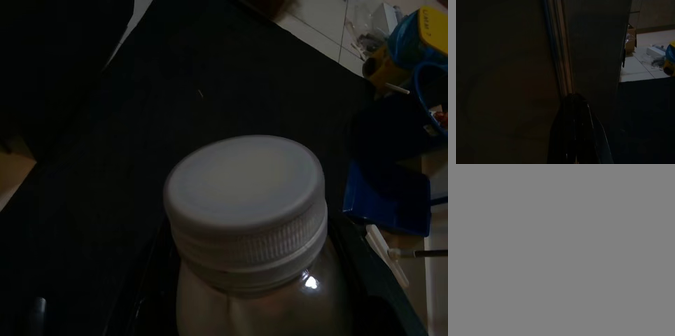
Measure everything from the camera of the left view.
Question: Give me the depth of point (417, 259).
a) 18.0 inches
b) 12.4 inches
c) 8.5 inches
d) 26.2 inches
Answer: d)

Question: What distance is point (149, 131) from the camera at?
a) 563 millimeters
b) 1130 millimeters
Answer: a)

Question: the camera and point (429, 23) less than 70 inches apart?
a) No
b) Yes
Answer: b)

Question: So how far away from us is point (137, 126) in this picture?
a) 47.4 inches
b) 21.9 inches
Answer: b)

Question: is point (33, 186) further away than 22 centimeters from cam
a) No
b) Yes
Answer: b)

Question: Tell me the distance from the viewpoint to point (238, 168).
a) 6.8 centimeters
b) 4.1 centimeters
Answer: a)

